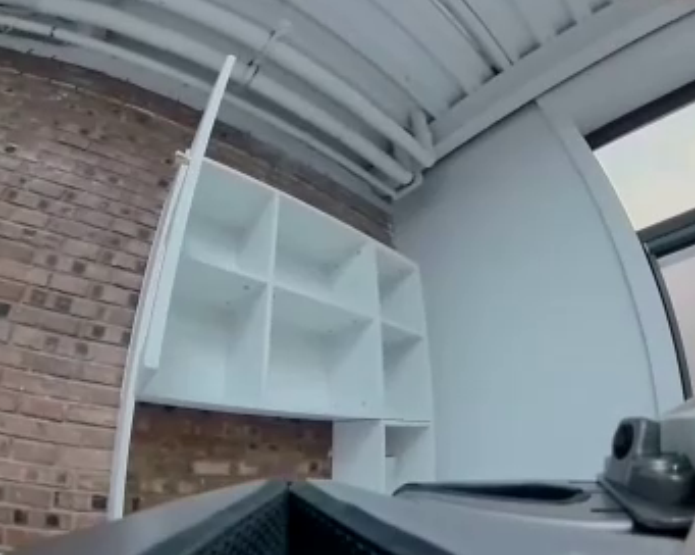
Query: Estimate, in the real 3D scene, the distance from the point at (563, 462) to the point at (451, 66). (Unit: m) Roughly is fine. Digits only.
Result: 1.94
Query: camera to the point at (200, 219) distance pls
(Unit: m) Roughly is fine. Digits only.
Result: 0.98
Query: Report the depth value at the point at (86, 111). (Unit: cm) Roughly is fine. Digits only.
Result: 89
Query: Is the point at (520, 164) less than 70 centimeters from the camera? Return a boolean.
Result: False
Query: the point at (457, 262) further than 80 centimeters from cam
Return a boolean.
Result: True
